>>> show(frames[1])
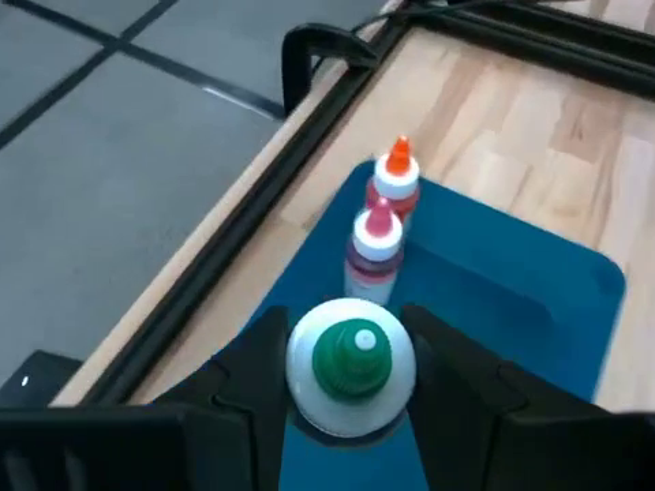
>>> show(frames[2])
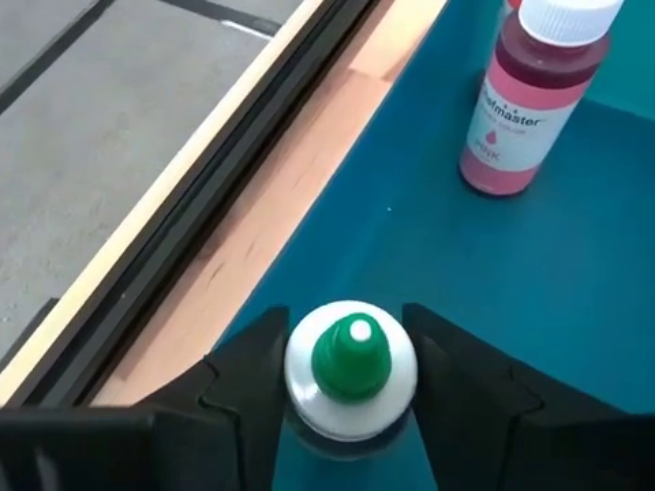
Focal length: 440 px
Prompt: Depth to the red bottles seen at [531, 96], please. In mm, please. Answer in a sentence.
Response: The camera's distance to the red bottles seen at [531, 96] comes out to 152 mm.

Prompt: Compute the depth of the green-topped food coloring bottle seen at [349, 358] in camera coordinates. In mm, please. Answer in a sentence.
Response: The camera's distance to the green-topped food coloring bottle seen at [349, 358] comes out to 79 mm.

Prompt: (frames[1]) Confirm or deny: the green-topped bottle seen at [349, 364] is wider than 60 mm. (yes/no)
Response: No.

